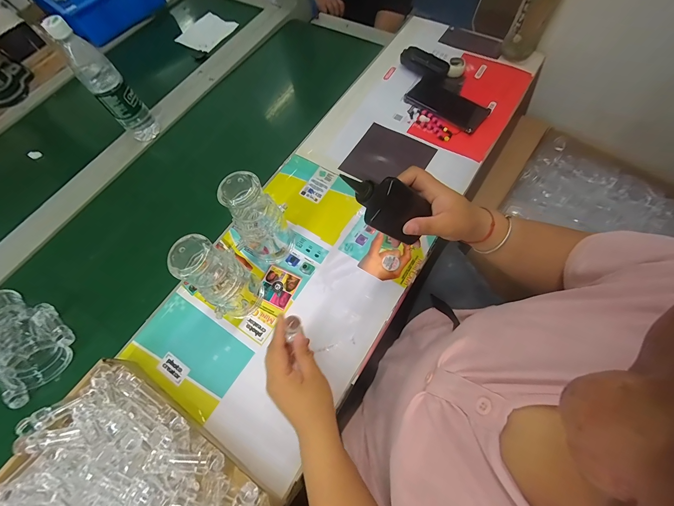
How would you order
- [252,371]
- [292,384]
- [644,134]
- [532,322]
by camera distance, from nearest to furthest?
[532,322]
[292,384]
[252,371]
[644,134]

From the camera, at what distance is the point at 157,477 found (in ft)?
1.127

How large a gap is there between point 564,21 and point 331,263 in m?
0.703

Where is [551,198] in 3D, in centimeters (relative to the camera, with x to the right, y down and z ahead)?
(53.2, -13.4, 72.2)

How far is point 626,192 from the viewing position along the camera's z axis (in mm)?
686

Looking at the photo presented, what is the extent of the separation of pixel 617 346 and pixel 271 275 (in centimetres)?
43.1

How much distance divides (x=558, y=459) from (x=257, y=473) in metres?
0.359

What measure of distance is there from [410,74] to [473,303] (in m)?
0.519

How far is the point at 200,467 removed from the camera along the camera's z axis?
0.351 m

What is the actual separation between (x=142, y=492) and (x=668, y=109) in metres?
1.152

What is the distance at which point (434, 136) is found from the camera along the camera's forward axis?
591 millimetres

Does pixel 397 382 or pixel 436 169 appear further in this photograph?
pixel 436 169

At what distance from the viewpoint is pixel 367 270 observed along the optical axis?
0.493 meters

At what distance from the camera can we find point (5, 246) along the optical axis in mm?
560

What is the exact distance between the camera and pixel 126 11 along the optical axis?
818 millimetres

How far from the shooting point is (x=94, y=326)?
53.4 cm

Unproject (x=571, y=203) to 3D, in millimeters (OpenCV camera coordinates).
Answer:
(568, -121, 706)

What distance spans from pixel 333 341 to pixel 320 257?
0.472 ft

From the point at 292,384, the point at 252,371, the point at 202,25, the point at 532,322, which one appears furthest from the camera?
the point at 202,25

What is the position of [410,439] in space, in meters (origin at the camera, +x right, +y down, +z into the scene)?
(0.075, 0.188, 0.294)

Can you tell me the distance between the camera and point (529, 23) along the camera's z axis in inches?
23.61
